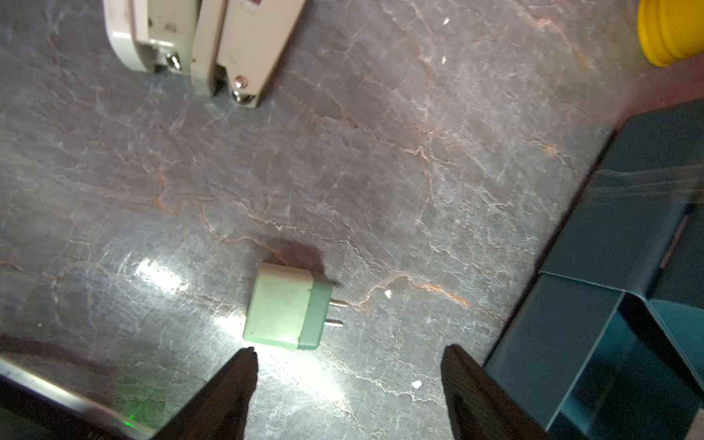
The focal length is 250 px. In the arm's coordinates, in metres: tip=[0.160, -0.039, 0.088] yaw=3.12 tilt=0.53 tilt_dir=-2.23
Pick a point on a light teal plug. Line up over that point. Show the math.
Light teal plug: pixel (287, 312)
Where the gripper would land: (318, 302)
Gap right in the picture ~ -0.018 m
Gap up in the picture ~ -0.003 m
Picture right, in the arm's axes = (cos(yaw), sin(yaw)) = (cos(3.12), sin(3.12)) = (-1.000, 0.022)
Picture up, in the arm's axes = (-sin(yaw), cos(yaw)) = (-0.022, -1.000)
Move = gap right * picture right + gap up * picture up = -0.018 * (-1.000, 0.022) + (-0.003) * (-0.022, -1.000) = (0.018, 0.003) m
New position = tip + move = (0.160, -0.039) + (0.018, 0.003) = (0.178, -0.036) m
Length of the move = sqrt(0.018**2 + 0.003**2) = 0.018 m
Lined up already (within 0.02 m)? 0.018 < 0.02, so yes
